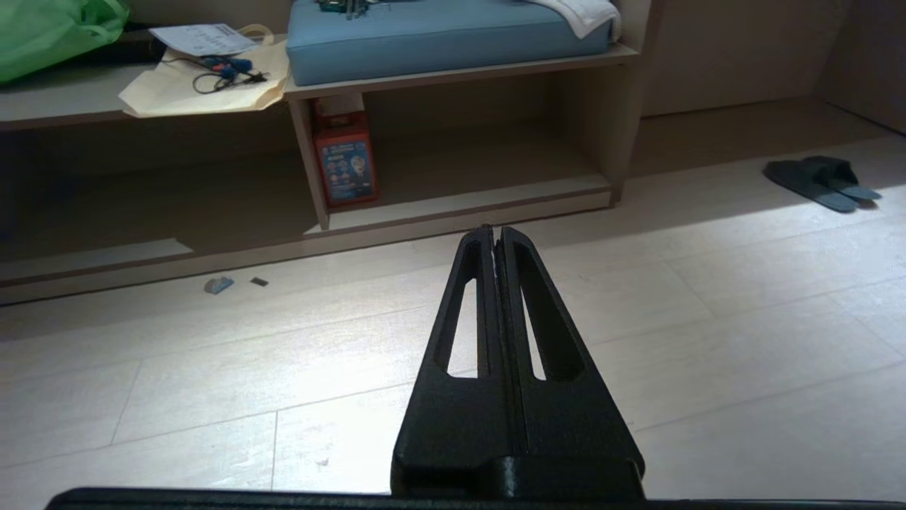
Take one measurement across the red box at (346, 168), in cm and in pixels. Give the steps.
True span: about 22.4 cm
Edges: (338, 116), (352, 202)
Apparent span = sqrt((352 - 338)^2 + (202 - 116)^2) = 87 px
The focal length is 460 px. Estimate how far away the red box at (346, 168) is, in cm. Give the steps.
Distance = focal length * true span / apparent span = 460 * 22.4 / 87 = 118.4 cm
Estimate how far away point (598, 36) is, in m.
1.044
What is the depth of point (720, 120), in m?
1.741
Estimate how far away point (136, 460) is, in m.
0.775
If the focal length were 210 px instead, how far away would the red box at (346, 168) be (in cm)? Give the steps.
Distance = focal length * true span / apparent span = 210 * 22.4 / 87 = 54.1 cm
